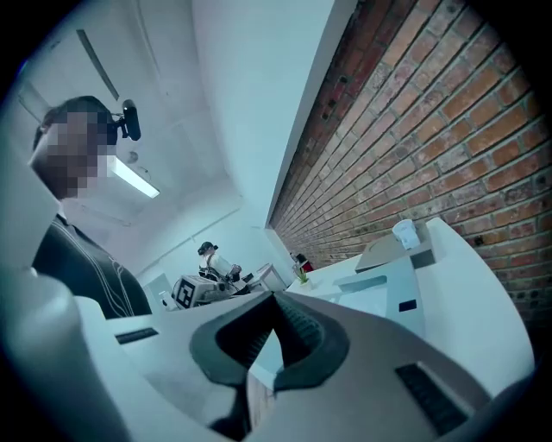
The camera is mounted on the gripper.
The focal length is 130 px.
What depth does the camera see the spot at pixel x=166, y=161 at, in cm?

Close to 172.1 centimeters.

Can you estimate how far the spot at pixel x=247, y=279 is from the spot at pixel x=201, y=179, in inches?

It's about 93.0 inches.

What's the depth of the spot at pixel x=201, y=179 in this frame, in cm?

Maybe 264.4 centimeters.

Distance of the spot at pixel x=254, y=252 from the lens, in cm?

Roughly 263.6 centimeters.

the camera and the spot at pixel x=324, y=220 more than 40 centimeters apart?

Yep

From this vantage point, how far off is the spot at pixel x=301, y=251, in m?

Close to 1.855 meters.

